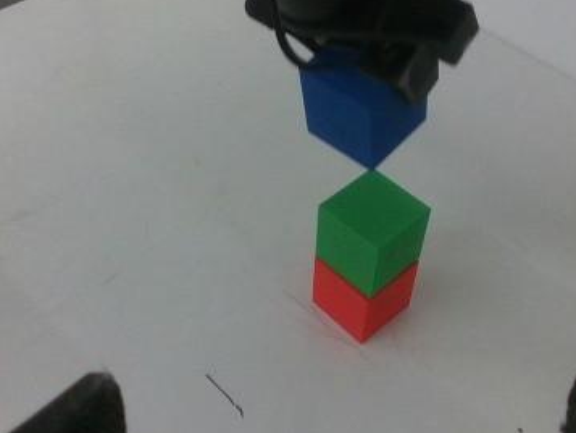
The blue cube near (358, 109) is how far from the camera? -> Depth: 38.1 centimeters.
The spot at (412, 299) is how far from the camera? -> Depth: 52.4 centimeters.
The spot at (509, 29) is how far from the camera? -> Depth: 75.2 centimeters.
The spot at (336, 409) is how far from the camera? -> Depth: 46.2 centimeters.
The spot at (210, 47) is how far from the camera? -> Depth: 72.2 centimeters.
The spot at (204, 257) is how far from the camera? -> Depth: 54.1 centimeters.
